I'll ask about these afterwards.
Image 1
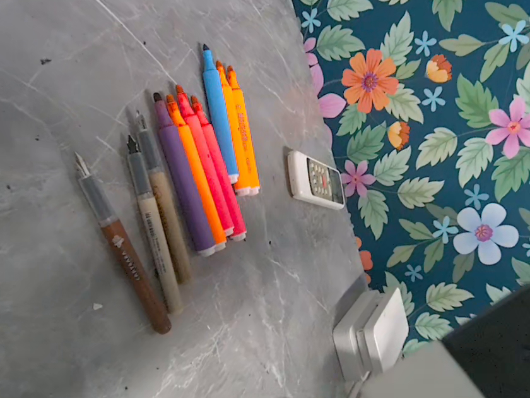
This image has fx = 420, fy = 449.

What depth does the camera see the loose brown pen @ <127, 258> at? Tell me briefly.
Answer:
The loose brown pen @ <127, 258> sits about 10.9 inches away.
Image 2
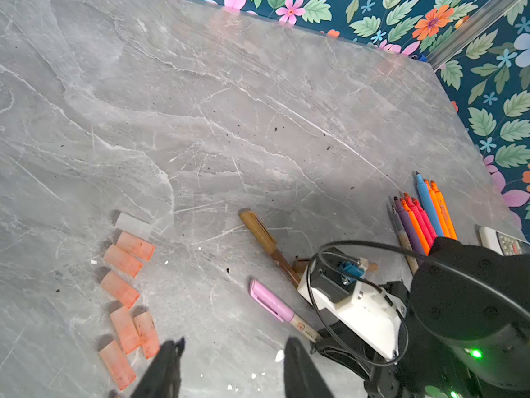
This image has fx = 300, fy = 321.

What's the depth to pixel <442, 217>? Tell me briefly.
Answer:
Somewhere near 21.6 inches.
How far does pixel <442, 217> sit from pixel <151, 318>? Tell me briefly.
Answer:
About 19.4 inches, straight-line.
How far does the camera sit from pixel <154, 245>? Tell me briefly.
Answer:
Roughly 11.8 inches.
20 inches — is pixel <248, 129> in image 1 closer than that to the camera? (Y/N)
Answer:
Y
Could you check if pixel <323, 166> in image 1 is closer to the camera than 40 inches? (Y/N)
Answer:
Y
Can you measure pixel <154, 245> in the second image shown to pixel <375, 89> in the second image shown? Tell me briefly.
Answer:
Straight line: 21.8 inches.
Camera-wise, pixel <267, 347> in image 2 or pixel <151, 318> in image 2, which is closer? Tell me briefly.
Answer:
Pixel <151, 318> in image 2 is the nearer one.
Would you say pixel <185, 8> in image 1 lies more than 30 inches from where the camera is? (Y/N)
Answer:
N
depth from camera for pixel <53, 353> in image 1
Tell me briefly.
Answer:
Approximately 9.1 inches.
